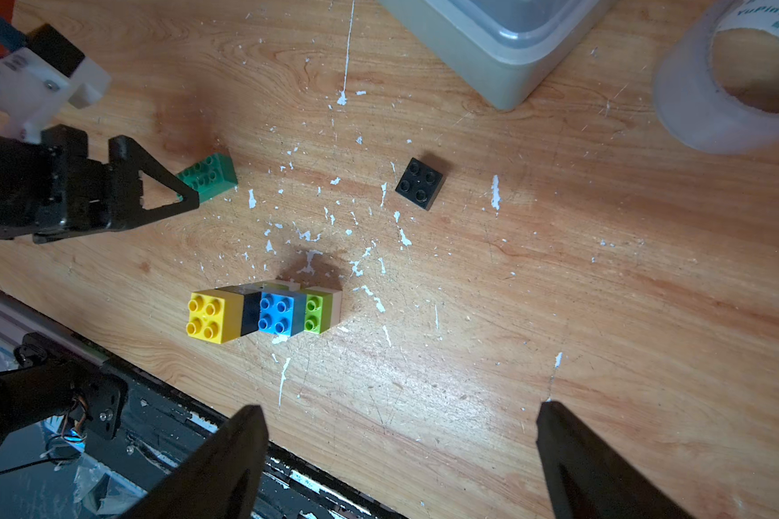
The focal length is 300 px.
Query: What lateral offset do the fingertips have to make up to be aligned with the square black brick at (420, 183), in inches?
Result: Should be 0.6 inches to the right.
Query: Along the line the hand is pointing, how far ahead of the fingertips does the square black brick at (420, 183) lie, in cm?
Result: 19.3 centimeters or so.
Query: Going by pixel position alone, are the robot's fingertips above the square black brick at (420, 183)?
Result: No.
